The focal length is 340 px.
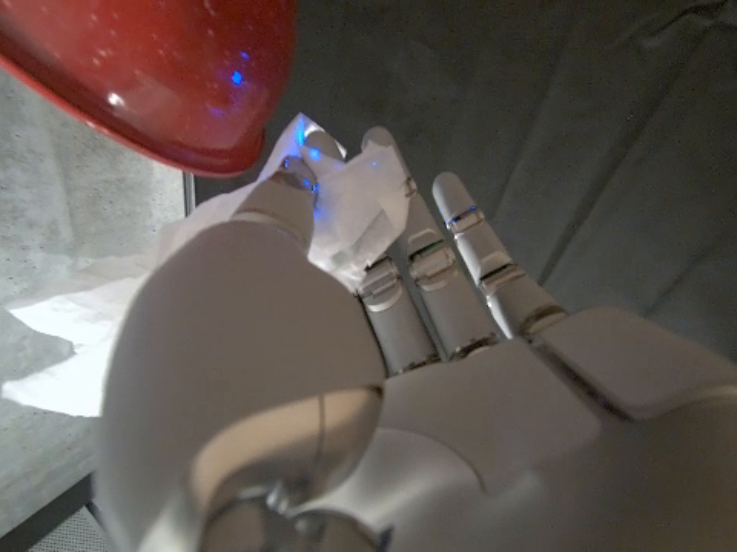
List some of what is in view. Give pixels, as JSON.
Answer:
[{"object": "towel", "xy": [83, 319]}, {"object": "bowl", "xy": [148, 69]}]

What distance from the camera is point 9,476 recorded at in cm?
77.1

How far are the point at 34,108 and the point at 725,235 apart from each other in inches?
36.64

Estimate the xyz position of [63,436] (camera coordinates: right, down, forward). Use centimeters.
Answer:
(-75.5, 36.6, 84.2)

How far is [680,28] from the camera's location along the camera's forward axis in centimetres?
30.9

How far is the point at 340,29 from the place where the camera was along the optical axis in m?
0.494

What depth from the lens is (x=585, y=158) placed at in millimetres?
371

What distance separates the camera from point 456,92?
0.427 m

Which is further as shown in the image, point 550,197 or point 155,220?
point 155,220

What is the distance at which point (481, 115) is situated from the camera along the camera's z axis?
418 millimetres

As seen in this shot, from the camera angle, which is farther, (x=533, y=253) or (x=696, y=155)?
(x=533, y=253)

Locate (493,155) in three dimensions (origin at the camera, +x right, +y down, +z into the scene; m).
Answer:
(0.154, -0.136, 0.422)

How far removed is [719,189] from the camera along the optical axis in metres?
0.323

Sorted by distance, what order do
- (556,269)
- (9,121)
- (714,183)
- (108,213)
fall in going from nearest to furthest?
(714,183) → (556,269) → (9,121) → (108,213)

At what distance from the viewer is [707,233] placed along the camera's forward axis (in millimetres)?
335

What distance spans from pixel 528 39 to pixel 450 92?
0.094 meters

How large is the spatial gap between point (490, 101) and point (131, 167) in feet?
2.292

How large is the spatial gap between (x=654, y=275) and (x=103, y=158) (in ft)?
2.915
